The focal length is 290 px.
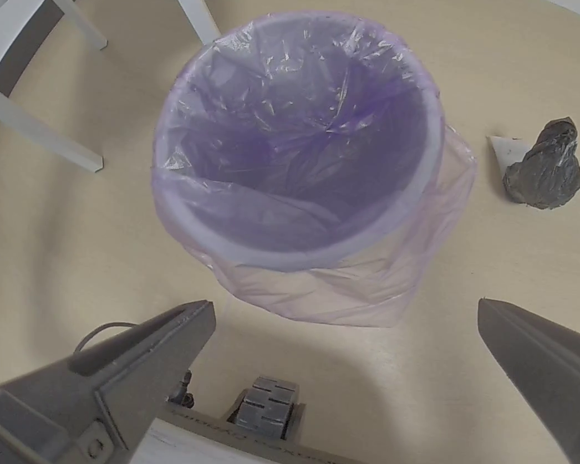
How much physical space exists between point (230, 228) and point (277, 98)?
0.151 m

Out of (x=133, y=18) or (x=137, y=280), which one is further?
(x=133, y=18)

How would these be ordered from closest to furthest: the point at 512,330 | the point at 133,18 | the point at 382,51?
the point at 512,330 < the point at 382,51 < the point at 133,18

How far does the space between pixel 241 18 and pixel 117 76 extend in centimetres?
32.4

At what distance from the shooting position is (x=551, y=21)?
373 millimetres

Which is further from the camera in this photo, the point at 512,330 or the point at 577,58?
the point at 577,58

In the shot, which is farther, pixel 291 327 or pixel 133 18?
pixel 133 18

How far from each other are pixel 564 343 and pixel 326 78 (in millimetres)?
264

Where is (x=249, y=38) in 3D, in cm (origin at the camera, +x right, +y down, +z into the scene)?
(-4.4, -17.4, 22.8)

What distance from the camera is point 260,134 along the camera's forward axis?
303mm

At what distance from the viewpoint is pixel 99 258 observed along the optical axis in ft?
1.661

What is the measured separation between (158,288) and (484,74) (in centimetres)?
69.6

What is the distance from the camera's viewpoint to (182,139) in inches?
9.55

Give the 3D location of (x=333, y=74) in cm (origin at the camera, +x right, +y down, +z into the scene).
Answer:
(3.8, -14.6, 23.9)

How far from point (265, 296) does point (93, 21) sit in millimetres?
971

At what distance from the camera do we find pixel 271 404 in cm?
31.4

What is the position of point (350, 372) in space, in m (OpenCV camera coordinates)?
(0.079, 0.204, 0.399)

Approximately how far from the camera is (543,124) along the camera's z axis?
1.202 feet

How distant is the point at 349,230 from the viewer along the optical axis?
0.191 m

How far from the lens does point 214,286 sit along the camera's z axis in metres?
0.456

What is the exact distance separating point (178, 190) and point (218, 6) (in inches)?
23.68

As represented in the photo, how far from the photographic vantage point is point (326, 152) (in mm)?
301

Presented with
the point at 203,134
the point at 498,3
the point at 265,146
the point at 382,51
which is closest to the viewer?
the point at 382,51
